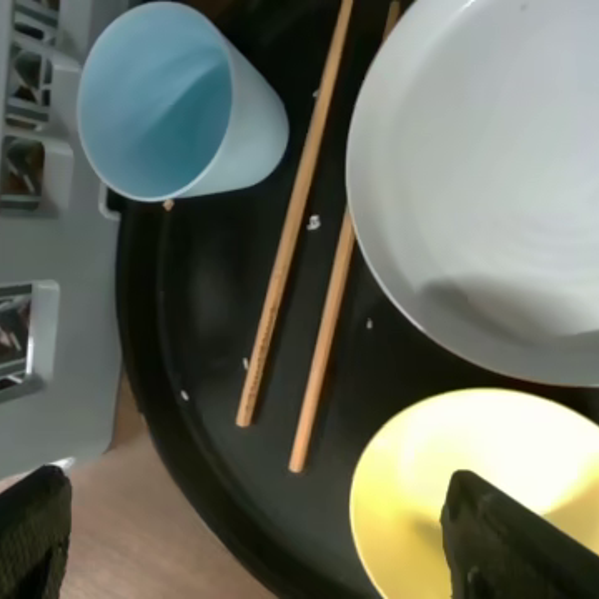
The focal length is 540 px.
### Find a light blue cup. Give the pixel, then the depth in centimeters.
x=167, y=100, 24.9 cm

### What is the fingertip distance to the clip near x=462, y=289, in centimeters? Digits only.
Can't see any clip

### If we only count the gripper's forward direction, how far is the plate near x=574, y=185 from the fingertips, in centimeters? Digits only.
15.8

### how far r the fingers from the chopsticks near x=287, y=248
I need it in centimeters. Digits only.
20.0

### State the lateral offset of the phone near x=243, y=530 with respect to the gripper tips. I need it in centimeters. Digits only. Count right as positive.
Can't see any phone

